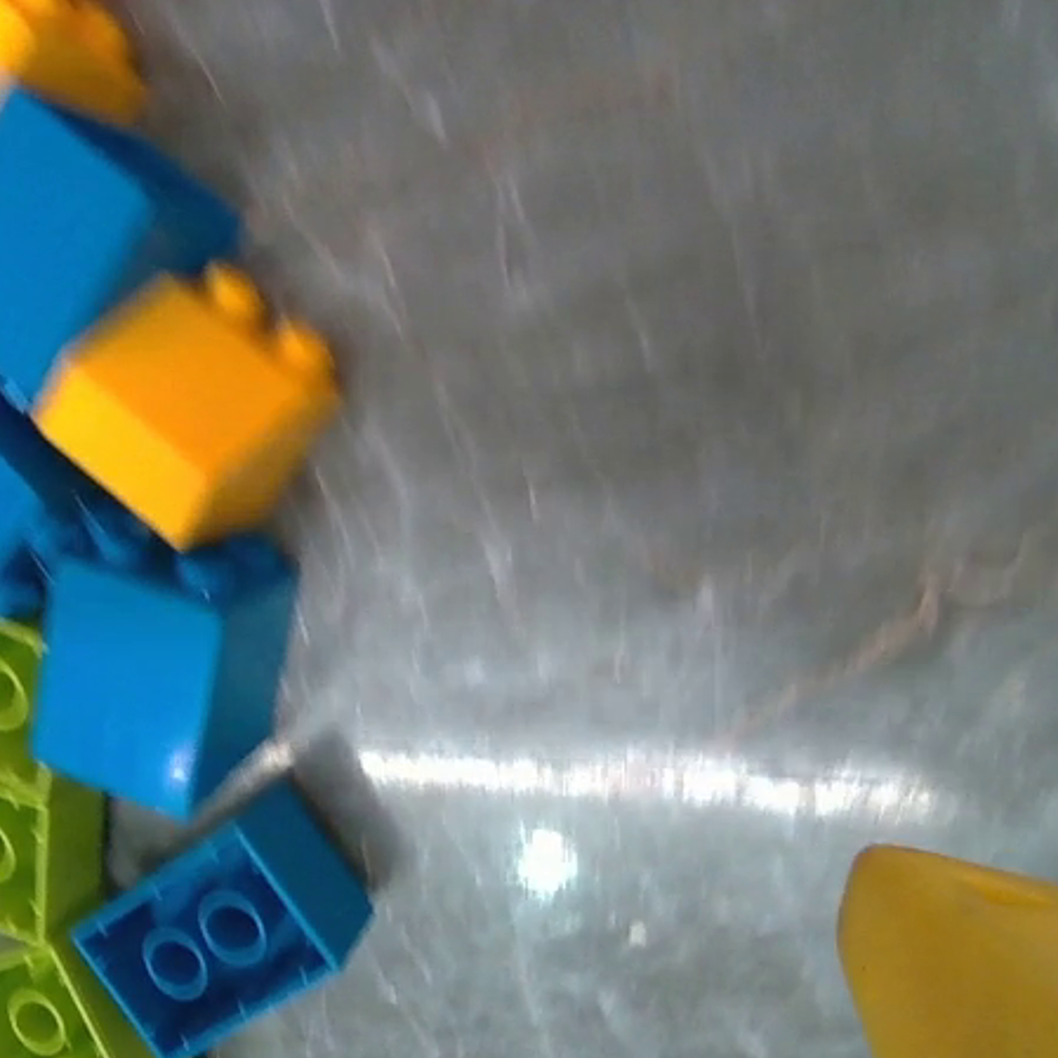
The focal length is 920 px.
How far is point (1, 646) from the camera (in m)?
0.17
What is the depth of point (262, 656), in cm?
16.6
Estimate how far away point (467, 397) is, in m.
0.16
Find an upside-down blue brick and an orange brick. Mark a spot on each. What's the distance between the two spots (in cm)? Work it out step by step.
Upside-down blue brick: at (225, 917), depth: about 17.3 cm
Orange brick: at (184, 404), depth: about 14.5 cm
Difference across the image: about 9.3 cm
Depth difference = 17.3 - 14.5 = 2.8 cm
Total distance = sqrt(difference across the image^2 + depth difference^2) = sqrt(9.3^2 + 2.8^2) = 9.7 cm
